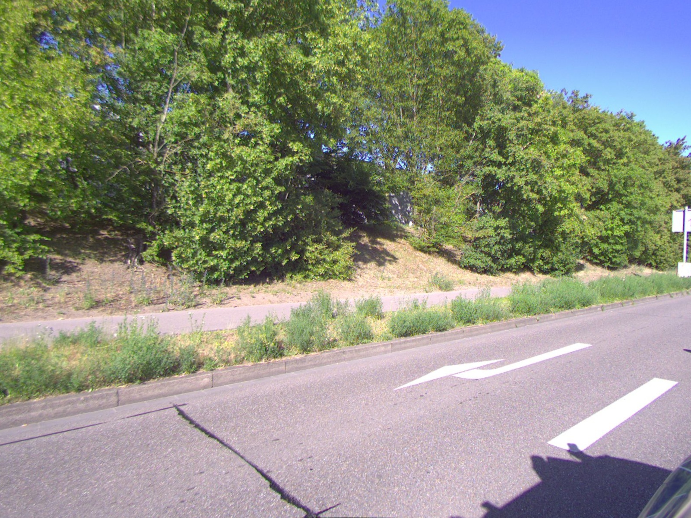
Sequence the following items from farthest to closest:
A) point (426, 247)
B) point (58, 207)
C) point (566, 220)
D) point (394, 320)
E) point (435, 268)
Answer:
point (566, 220), point (426, 247), point (435, 268), point (58, 207), point (394, 320)

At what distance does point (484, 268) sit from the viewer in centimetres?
1841

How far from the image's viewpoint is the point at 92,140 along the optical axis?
10.9 meters

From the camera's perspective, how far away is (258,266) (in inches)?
432

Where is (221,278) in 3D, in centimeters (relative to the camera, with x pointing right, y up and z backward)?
(-314, -48, -1092)

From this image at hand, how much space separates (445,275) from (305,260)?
17.0 ft

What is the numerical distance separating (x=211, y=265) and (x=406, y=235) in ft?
37.4

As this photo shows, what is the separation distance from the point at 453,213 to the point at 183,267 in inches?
446

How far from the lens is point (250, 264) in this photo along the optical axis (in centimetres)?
1081

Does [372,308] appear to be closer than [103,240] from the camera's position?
Yes

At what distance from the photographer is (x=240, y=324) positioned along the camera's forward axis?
7.53 meters

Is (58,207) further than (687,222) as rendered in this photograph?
No

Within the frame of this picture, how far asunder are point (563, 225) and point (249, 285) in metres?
16.8

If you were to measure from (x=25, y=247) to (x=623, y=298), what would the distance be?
16.7 m

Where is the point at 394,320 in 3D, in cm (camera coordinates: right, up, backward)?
(84, -102, -747)

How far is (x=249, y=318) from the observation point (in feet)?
25.8

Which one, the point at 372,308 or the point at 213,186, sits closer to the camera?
the point at 372,308

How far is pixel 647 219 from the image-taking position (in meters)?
28.0

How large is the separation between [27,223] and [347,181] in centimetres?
1054

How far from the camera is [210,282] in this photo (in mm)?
10601

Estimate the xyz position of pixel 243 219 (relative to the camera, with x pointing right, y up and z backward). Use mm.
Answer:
(-2545, 958, -10668)

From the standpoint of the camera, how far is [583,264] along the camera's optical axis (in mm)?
26441

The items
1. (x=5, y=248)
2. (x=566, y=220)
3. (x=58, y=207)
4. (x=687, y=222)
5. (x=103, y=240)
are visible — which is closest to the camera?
(x=5, y=248)
